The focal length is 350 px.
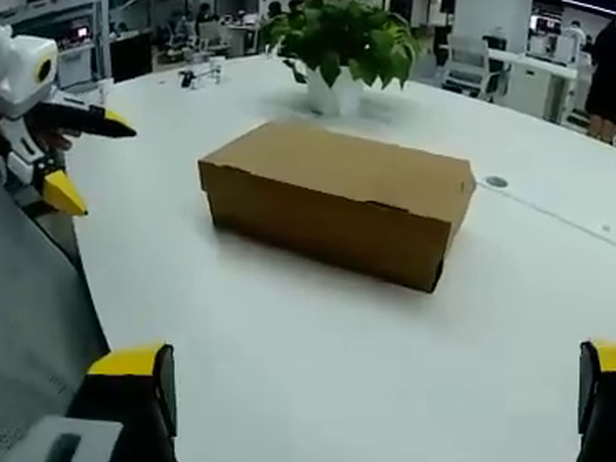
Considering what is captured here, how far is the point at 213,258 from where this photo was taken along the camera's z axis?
1.318ft

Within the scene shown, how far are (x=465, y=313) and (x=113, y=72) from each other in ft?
9.38

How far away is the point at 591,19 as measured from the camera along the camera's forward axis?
3588mm

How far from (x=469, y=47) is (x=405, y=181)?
3.33 metres

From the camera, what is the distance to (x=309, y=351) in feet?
0.97

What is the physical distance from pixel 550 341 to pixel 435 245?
0.509 feet

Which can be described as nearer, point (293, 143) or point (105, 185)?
point (293, 143)

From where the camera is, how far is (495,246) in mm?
396

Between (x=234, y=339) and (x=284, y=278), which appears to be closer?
(x=234, y=339)

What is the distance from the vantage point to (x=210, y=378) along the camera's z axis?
0.27 metres

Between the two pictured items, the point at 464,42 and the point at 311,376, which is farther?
the point at 464,42

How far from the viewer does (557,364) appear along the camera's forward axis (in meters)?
0.24

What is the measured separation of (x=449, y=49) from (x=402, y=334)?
354.5 centimetres

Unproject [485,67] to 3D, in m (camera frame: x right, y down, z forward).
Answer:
(1.642, -1.548, 2.736)

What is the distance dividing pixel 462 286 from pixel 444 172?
13.1cm

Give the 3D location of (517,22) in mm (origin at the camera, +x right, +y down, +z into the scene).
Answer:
(3157, -3256, 4021)

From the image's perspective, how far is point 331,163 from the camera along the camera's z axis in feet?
1.28

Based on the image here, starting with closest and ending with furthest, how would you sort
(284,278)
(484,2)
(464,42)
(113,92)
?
(284,278) → (113,92) → (464,42) → (484,2)

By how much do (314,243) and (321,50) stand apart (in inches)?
20.40

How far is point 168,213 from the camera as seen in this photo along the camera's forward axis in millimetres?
481

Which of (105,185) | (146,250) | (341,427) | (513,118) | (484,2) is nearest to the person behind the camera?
(341,427)

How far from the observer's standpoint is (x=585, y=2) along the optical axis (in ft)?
11.54

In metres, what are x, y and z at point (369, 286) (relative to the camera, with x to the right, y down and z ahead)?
(0.063, 0.058, 0.358)
